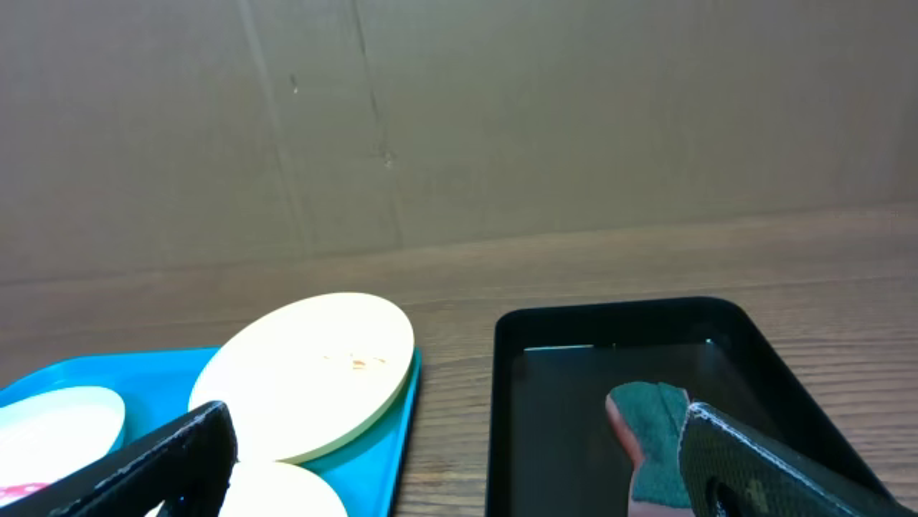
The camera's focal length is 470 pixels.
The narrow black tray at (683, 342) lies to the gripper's right.
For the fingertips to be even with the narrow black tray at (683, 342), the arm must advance 0.243 m.
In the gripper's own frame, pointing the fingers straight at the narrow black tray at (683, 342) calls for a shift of 0.184 m right and 0.148 m down.
